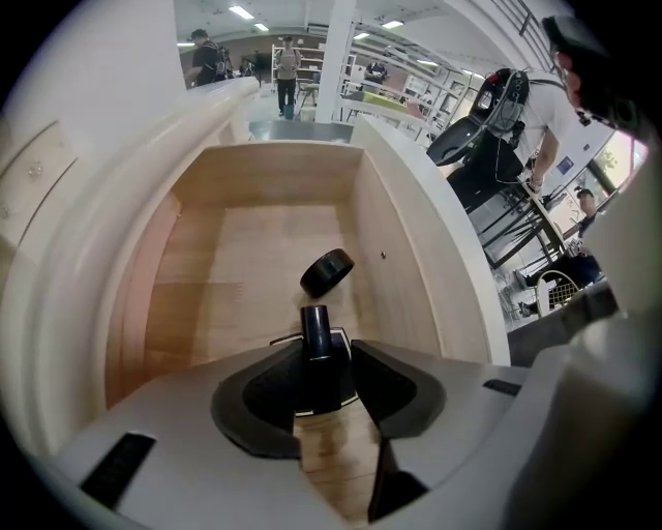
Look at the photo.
If you measured straight from the black round compact @ column 326, row 271 to the spot at pixel column 419, row 344 with a ruler, what would you get?
Answer: 8.6 cm.
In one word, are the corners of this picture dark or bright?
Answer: Dark
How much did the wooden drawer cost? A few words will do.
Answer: Can't tell from the photo
How far does the black round compact @ column 326, row 271 lie from the point of view of this shot?
Answer: 12.1 cm.
Report the depth value at the spot at pixel column 419, row 344.
Answer: 9.2 cm.
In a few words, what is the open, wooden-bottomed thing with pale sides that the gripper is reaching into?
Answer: An open drawer
